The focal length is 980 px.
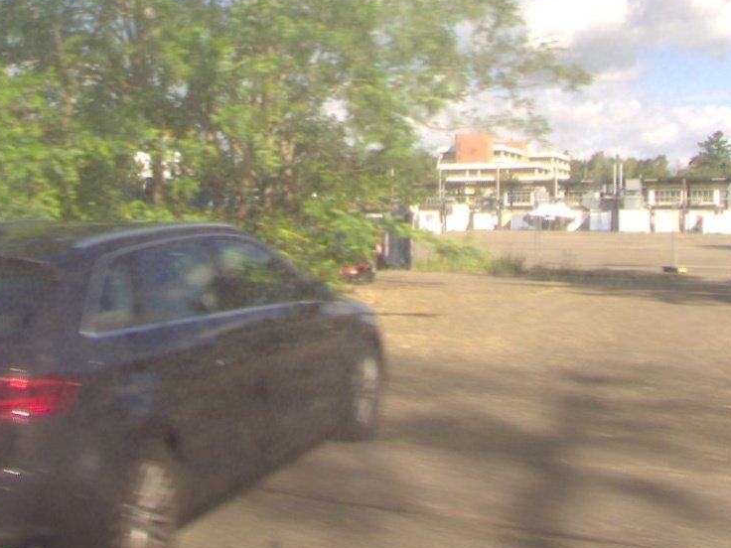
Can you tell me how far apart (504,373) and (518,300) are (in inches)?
247

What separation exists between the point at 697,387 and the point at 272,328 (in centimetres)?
464

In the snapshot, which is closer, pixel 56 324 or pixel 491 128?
pixel 56 324

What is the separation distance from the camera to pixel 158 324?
4.13 m

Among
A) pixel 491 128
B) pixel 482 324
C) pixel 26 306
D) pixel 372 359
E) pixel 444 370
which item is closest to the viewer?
pixel 26 306

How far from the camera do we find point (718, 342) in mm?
10805

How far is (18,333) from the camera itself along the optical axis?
3583 millimetres

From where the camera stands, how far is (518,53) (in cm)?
1520

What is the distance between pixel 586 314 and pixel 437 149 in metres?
2.80

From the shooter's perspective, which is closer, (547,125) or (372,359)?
(372,359)

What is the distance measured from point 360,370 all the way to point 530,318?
6.72 m

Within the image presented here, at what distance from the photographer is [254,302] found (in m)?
4.98

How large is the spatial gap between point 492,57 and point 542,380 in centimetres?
773

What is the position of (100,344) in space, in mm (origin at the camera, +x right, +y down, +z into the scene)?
(-1056, 276, 3810)

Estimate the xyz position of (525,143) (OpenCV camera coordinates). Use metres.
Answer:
(2.45, -2.00, 15.98)

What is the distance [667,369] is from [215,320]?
18.4 feet

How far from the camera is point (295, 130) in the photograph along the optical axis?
13.4 m

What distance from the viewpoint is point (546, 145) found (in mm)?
15807

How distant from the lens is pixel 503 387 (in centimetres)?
806

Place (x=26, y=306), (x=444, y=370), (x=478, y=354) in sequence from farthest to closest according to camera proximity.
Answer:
(x=478, y=354), (x=444, y=370), (x=26, y=306)

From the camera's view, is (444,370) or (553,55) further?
(553,55)

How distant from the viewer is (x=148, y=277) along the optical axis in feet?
14.4

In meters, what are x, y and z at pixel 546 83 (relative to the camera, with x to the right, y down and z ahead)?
(2.48, -2.59, 14.36)
